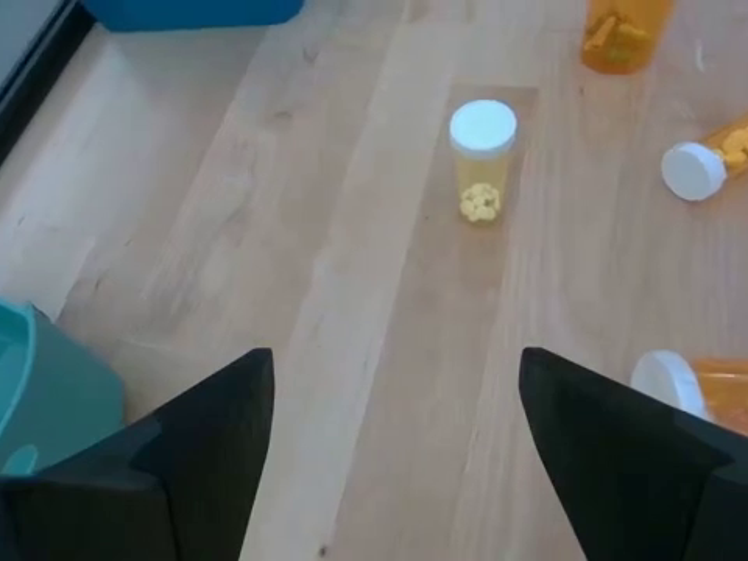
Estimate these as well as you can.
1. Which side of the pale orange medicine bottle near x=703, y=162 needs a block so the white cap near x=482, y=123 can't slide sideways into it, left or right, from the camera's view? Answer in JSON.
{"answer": "left"}
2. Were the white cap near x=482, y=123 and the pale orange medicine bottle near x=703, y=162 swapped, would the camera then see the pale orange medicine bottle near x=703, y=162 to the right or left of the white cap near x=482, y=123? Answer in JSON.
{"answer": "left"}
